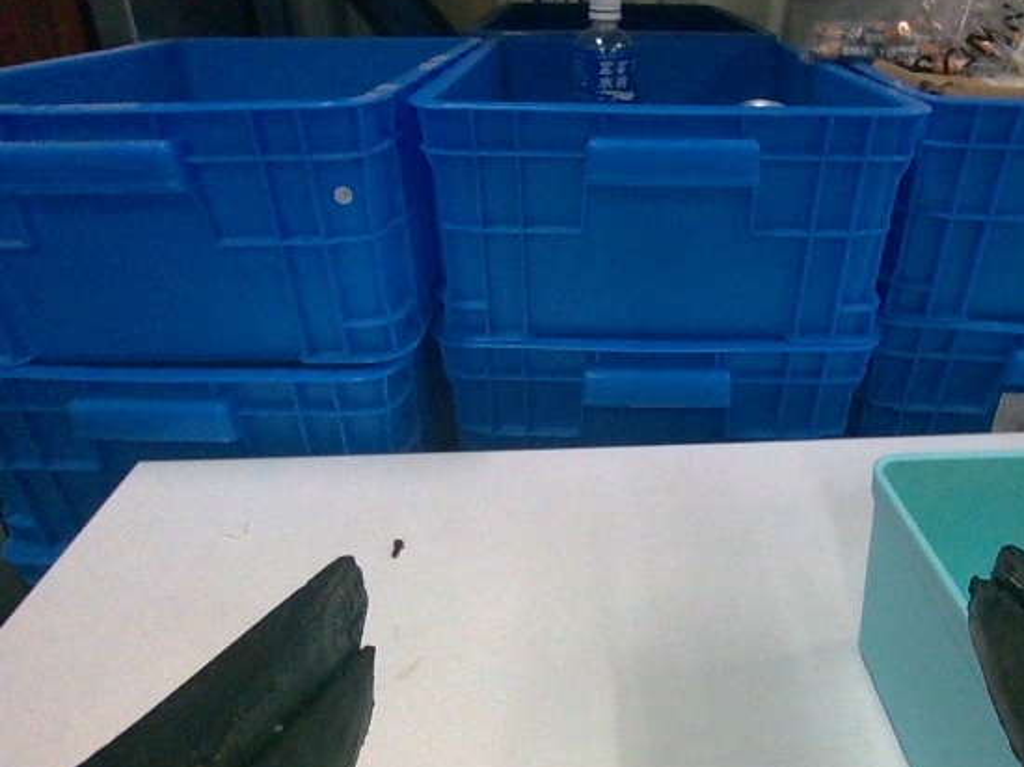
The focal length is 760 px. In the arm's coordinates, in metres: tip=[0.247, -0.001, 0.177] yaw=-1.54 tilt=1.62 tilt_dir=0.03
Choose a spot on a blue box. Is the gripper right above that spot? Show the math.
Blue box: at (931, 563)
Going straight down, the gripper lands: below the image
Error right in the image: about 0.103 m
Error up in the image: about 0.125 m
Image right, in the arm's axes = (cos(yaw), sin(yaw)) = (cos(-1.54), sin(-1.54)) = (0.031, -1.000)
Image up, in the arm's axes = (-sin(yaw), cos(yaw)) = (1.000, 0.031)
Move = error right * image right + error up * image up = 0.103 * (0.031, -1.000) + 0.125 * (1.000, 0.031) = (0.128, -0.099) m
New position = tip + move = (0.247, -0.001) + (0.128, -0.099) = (0.375, -0.100) m
Distance to move = sqrt(0.128^2 + (-0.099)^2) = 0.162 m
Lined up (within 0.02 m)? 0.162 >= 0.02, so no
